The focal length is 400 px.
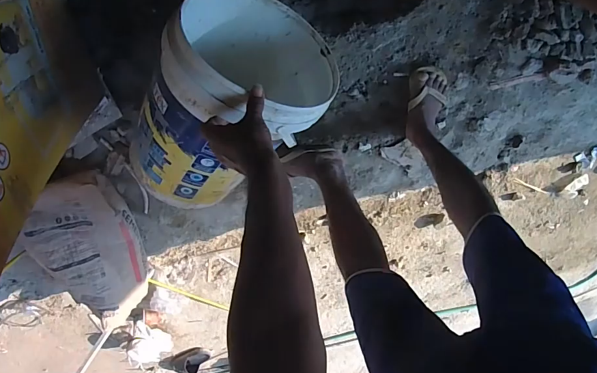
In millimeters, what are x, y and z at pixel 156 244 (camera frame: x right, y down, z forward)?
(-476, 179, 1272)

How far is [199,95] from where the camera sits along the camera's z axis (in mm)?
572

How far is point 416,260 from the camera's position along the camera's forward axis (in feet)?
5.329

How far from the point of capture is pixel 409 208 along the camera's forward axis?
1444 millimetres

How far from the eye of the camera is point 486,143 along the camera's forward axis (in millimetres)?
1134

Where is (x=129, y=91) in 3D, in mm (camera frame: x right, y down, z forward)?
(-412, -242, 896)

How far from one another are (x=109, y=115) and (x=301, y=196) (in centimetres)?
62.8

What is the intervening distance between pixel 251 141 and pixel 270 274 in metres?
0.183

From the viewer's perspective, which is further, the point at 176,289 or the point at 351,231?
the point at 176,289

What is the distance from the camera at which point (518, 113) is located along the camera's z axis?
1.045 metres

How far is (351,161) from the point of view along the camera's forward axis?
1142 mm

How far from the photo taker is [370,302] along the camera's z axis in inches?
27.54

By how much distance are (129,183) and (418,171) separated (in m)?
0.868

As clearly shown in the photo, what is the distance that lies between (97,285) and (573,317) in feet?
4.109

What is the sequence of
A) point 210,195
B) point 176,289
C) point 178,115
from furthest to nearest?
1. point 176,289
2. point 210,195
3. point 178,115

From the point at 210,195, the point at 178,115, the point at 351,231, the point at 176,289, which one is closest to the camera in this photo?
the point at 178,115

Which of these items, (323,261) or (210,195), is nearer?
(210,195)

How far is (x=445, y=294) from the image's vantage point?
5.934ft

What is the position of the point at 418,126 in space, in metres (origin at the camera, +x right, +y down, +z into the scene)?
(0.296, -0.157, 0.977)

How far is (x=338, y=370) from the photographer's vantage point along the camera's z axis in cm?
225.0

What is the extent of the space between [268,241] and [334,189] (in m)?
0.563

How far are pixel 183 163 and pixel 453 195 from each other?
57.6 centimetres

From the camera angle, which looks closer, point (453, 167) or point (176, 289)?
point (453, 167)
